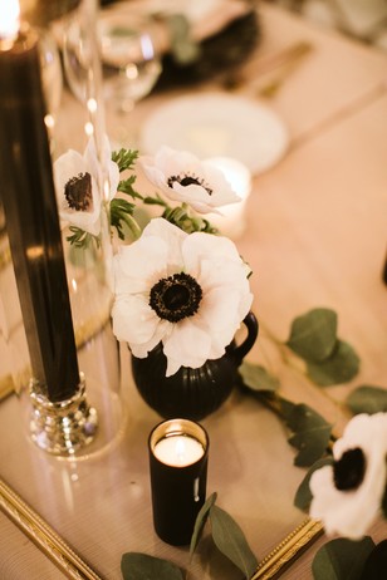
The black votive candle holder @ 177,477 or the wine glass @ 127,62: which one is nearer the camera?
Answer: the black votive candle holder
The floral arrangement @ 162,252 or point 215,23: which one is nearer the camera?
Answer: the floral arrangement @ 162,252
The white plate @ 218,129 or the ribbed black vase @ 190,381: which one is nearer the camera?
Answer: the ribbed black vase
Point 50,396 or point 273,128: which one is nearer the camera?
Answer: point 50,396
Let me check the distance from the wine glass @ 127,62 to the black votive candle holder @ 177,477. In metres, please.
Answer: 0.56m
camera to point 300,145 distance pls
In metres, please.
Answer: 1.24m
